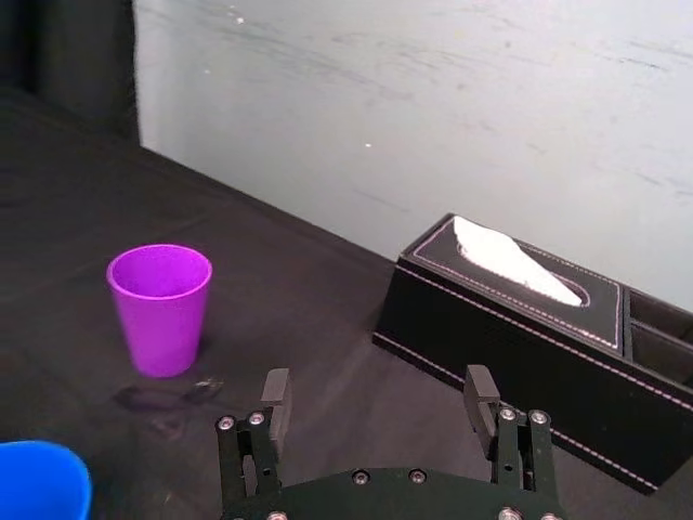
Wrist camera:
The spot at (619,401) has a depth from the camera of 29.0 centimeters.
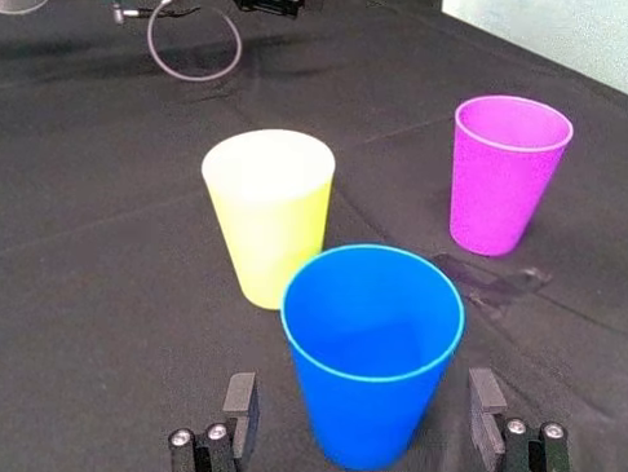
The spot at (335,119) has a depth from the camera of 45.7 centimeters.
